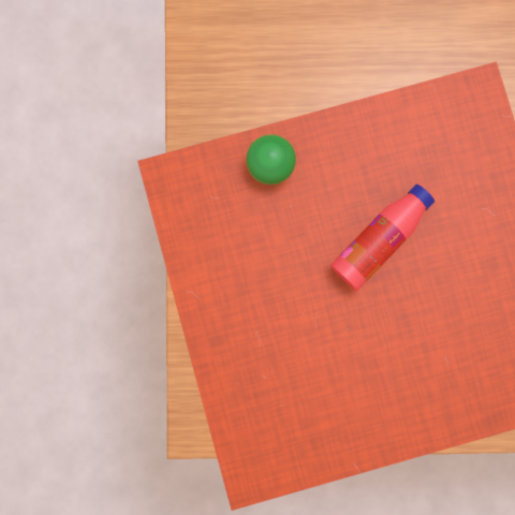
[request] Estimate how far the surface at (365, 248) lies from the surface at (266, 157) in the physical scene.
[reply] about 15 cm
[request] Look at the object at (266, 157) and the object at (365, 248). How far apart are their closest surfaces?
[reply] about 10 cm
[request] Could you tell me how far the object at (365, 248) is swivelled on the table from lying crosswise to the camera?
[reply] about 46°
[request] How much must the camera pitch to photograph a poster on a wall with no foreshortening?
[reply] about 85°
